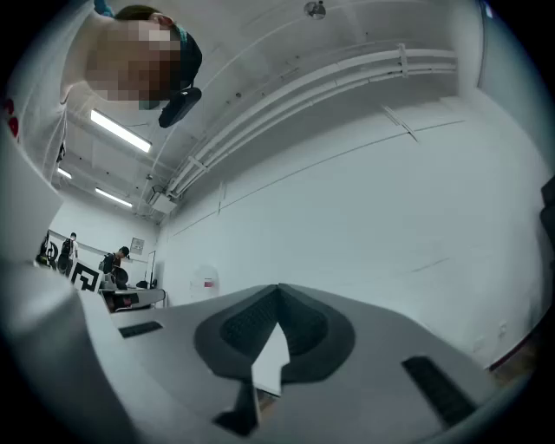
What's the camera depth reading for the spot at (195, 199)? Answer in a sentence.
The camera's distance to the spot at (195, 199) comes out to 212 centimeters.
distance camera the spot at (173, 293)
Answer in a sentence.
Along the camera's viewing axis, the spot at (173, 293) is 172 centimeters out.
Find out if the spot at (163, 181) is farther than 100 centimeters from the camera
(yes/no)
yes
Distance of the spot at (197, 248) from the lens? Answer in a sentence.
In this image, the depth of the spot at (197, 248) is roughly 160 centimeters.
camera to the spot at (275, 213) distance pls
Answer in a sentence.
In camera coordinates, the spot at (275, 213) has a depth of 110 centimeters.
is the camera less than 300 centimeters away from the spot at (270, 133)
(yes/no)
yes
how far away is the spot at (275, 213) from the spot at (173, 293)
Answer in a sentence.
The distance separating the spot at (173, 293) and the spot at (275, 213) is roughly 232 centimeters.
